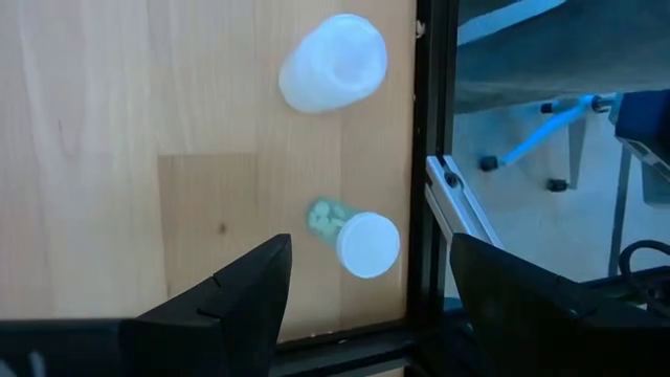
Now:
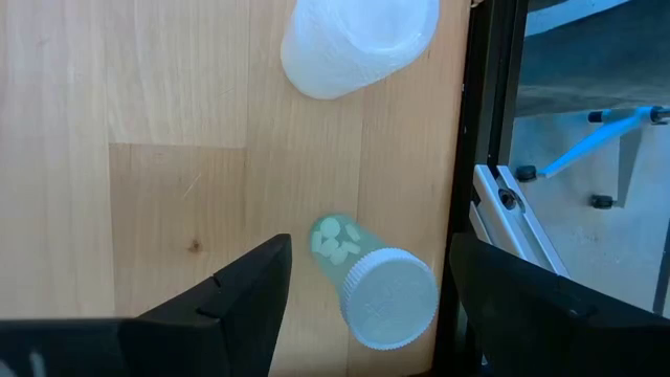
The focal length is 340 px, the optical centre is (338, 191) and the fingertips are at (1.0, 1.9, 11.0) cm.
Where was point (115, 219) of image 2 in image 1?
[163, 212]
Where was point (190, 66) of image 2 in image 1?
[212, 93]
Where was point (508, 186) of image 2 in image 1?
[451, 171]
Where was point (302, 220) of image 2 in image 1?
[300, 204]
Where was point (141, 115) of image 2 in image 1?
[180, 133]
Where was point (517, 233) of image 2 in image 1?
[460, 206]
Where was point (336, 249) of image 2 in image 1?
[327, 225]
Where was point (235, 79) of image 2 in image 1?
[245, 101]
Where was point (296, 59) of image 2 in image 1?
[291, 87]
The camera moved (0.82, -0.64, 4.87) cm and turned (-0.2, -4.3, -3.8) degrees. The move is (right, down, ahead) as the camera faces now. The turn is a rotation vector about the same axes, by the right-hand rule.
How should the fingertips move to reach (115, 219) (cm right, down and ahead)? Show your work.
In image 1: (163, 212)
Lens distortion: small
With the camera's turn undone = (163, 212) rotated by (0.2, 4.3, 3.8) degrees = (193, 200)
Disparity in x = 193 - 115 = 78 px
Pixels from centre = 193 - 338 = -145 px
Depth = (focal length * move right - pixels from centre * move ahead) / disparity = (340 * 0.82 - (-145) * 4.87) / 78 = (278.8 - (-706.15)) / 78 = 984.95 / 78 = 12.6 cm
Right of the camera = (x - centre x) * depth / focal length = (115 - 338) * 12.6 / 340 = -8.3 cm
Down from the camera = (y - centre y) * depth / focal length = (219 - 191) * 12.6 / 340 = 1.0 cm
From the fingertips = (right, down, depth) - fingertips = (-8.3, 1.0, 12.6) - (1.0, 1.9, 11.0) = (-9.3, -0.9, 1.6) cm
Is that point where the fingertips would close? no
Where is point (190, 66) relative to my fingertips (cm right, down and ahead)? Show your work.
In image 1: (212, 93)
Lens distortion: small
With the camera's turn undone = (212, 93) rotated by (0.2, 4.3, 3.8) degrees = (247, 87)
Disparity in x = 247 - 190 = 57 px
Pixels from centre = 247 - 338 = -91 px
Depth = (focal length * move right - pixels from centre * move ahead) / disparity = (340 * 0.82 - (-91) * 4.87) / 57 = (278.8 - (-443.17)) / 57 = 721.97 / 57 = 12.7 cm
Right of the camera = (x - centre x) * depth / focal length = (190 - 338) * 12.7 / 340 = -5.5 cm
Down from the camera = (y - centre y) * depth / focal length = (66 - 191) * 12.7 / 340 = -4.7 cm
From the fingertips = (right, down, depth) - fingertips = (-5.5, -4.7, 12.7) - (1.0, 1.9, 11.0) = (-6.5, -6.6, 1.7) cm
Is that point where the fingertips would close? no
